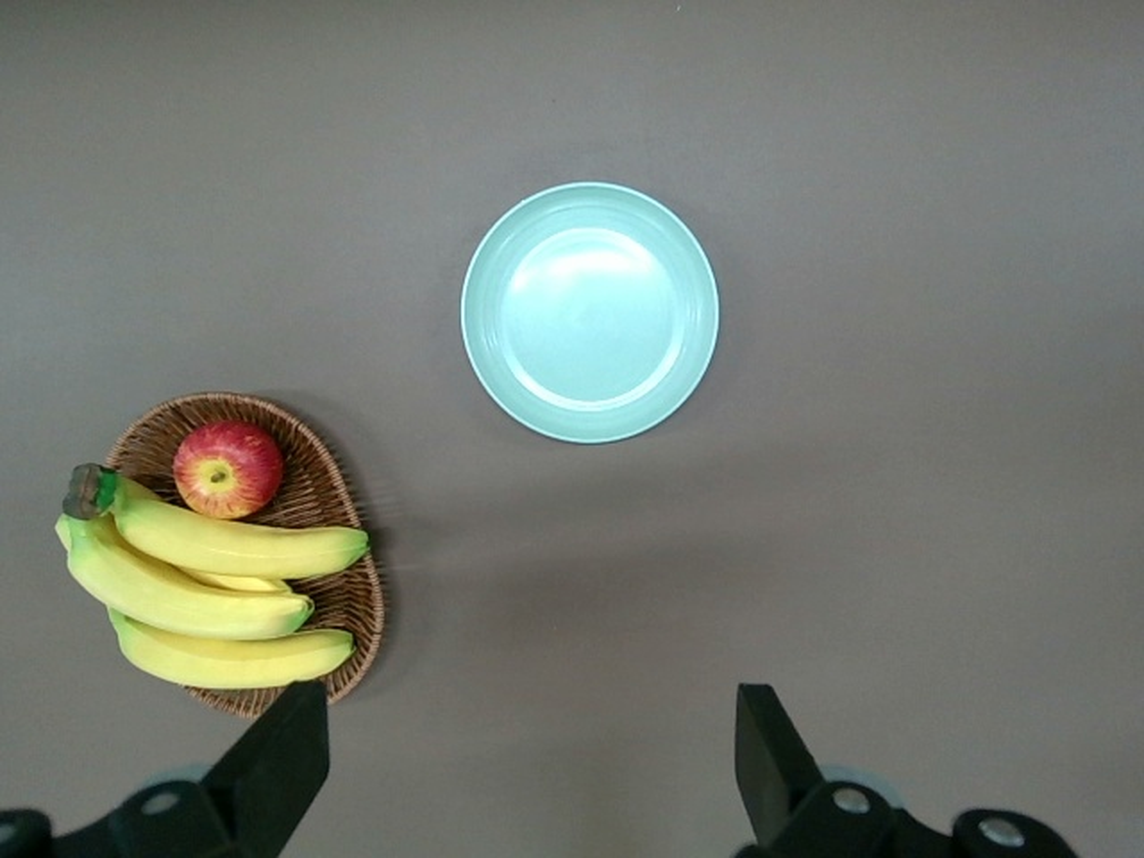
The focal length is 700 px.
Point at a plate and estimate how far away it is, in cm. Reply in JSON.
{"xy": [590, 295], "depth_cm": 54.7}
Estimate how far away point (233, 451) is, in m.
0.517
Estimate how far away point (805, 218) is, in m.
0.540
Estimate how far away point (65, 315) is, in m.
0.563
